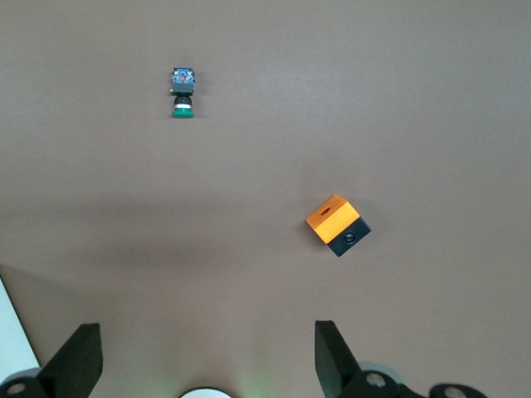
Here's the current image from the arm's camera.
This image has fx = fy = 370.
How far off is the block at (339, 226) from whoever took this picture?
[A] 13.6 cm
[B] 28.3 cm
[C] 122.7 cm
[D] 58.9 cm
[D] 58.9 cm
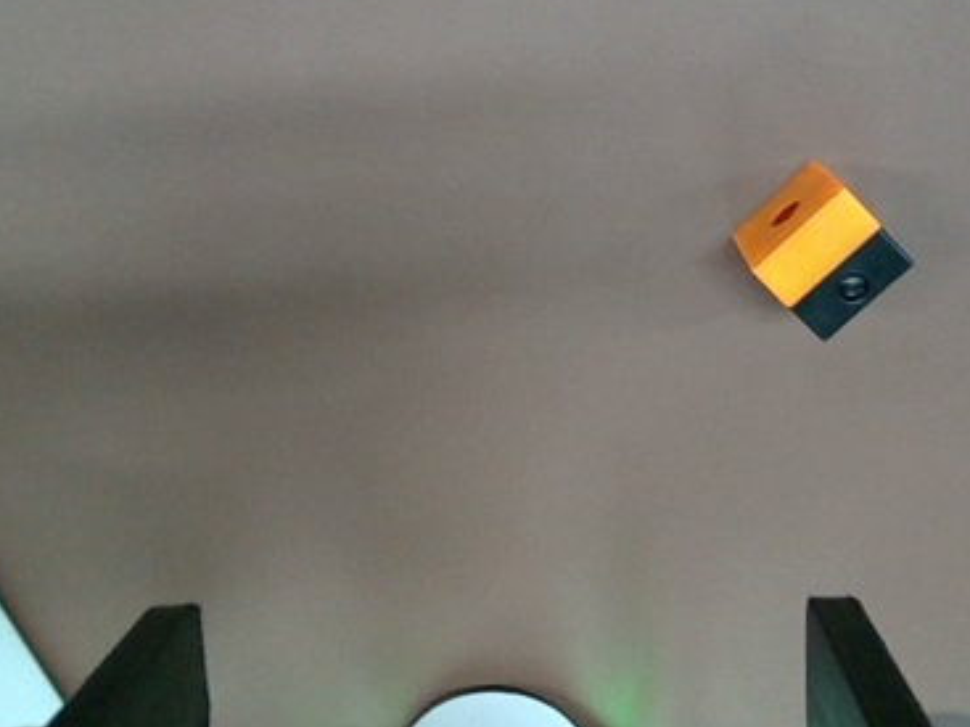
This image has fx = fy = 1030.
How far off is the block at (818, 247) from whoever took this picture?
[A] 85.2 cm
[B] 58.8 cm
[B] 58.8 cm
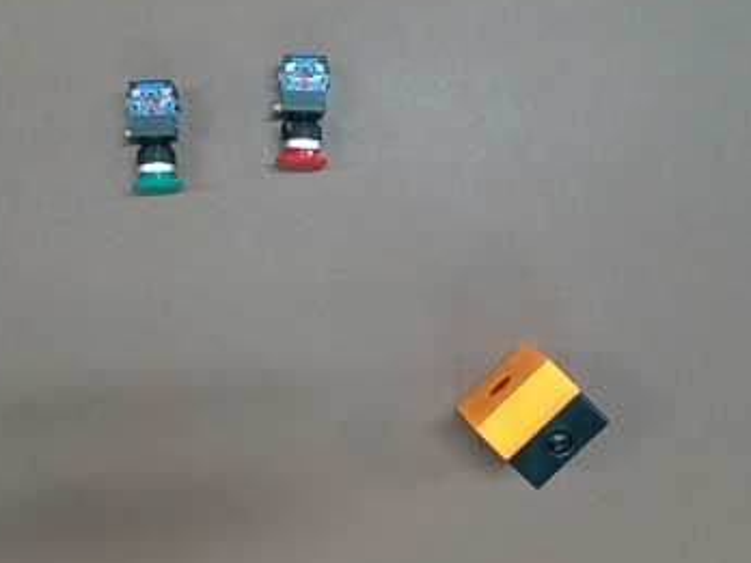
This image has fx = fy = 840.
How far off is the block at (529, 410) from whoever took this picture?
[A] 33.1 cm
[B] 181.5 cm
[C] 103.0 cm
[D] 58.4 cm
[D] 58.4 cm
